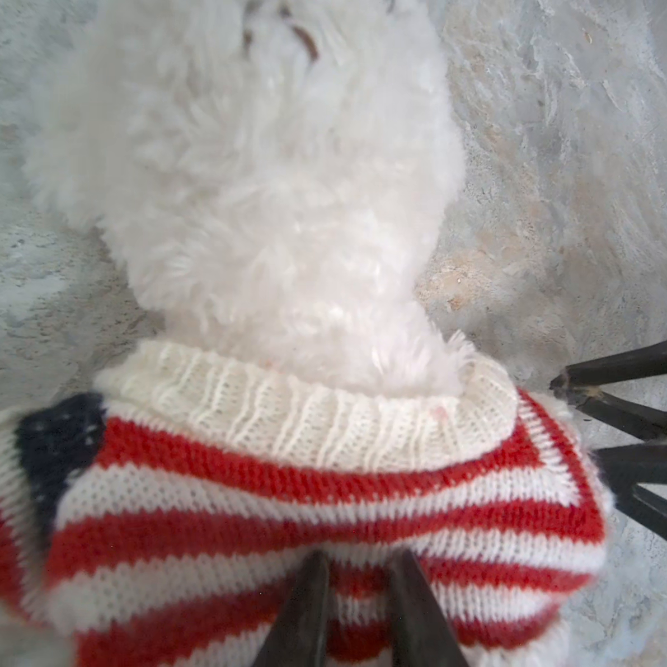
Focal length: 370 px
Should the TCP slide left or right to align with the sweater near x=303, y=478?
left
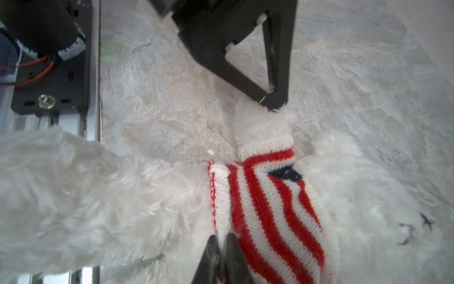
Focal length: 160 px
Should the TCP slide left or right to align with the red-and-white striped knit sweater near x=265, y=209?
right
